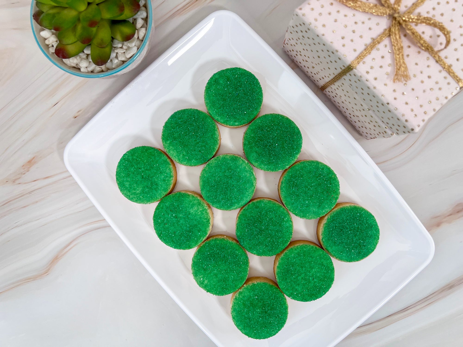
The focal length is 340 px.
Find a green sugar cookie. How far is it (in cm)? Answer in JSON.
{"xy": [308, 188], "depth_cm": 29.9}
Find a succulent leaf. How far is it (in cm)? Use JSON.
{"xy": [69, 50], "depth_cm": 25.2}
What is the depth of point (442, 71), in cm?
23.6
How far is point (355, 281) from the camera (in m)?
0.323
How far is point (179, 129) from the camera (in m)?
0.297
